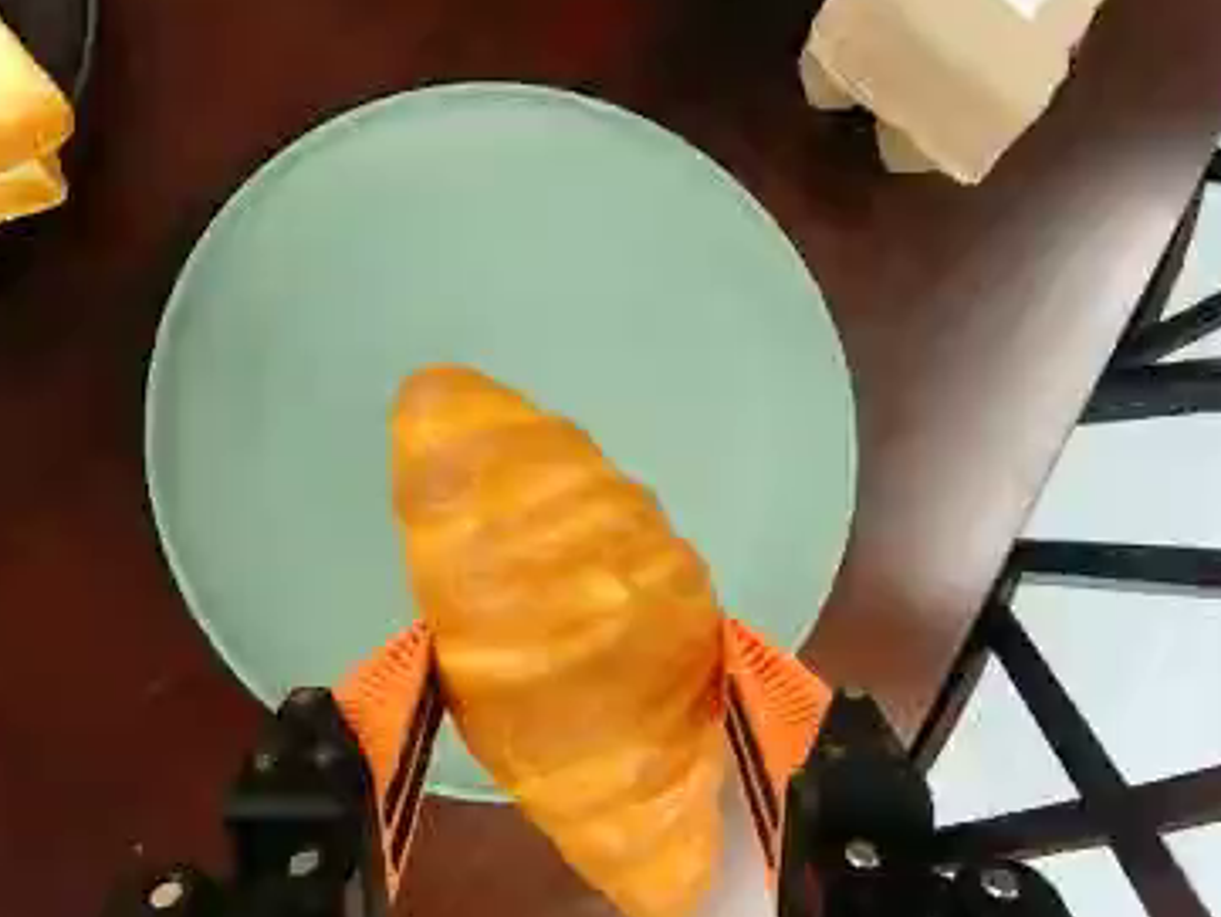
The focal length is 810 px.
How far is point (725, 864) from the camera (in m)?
0.310
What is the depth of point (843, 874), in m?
0.119
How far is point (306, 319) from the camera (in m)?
0.275
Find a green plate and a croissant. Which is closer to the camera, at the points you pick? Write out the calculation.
Green plate: at (522, 235), depth ≈ 29.8 cm
Croissant: at (573, 617), depth ≈ 16.4 cm
Compare the depths: 16.4 < 29.8
Closer: croissant
